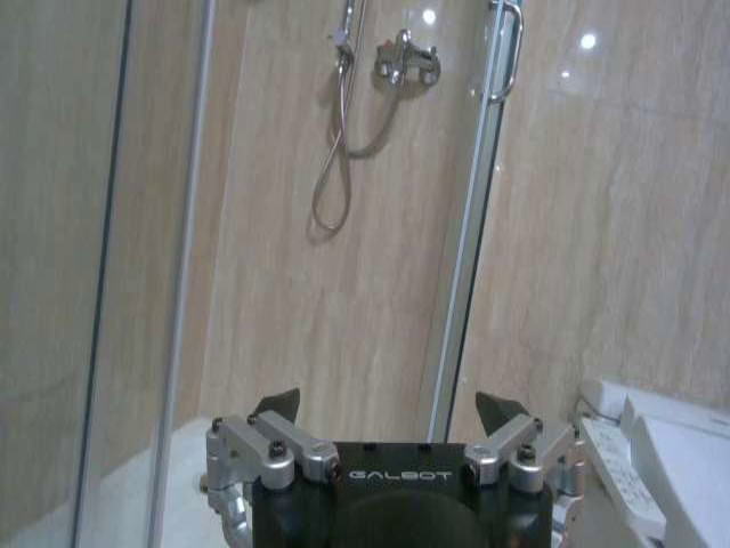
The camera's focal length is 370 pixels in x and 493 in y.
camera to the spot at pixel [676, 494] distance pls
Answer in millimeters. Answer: 704 mm
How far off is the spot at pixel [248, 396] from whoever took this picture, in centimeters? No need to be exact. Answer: 130 cm
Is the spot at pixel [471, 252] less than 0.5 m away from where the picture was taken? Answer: Nope
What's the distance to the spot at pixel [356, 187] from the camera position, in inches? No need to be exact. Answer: 49 in
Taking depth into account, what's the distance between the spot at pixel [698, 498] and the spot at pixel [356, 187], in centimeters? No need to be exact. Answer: 100 cm
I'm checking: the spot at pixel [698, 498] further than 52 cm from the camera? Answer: Yep
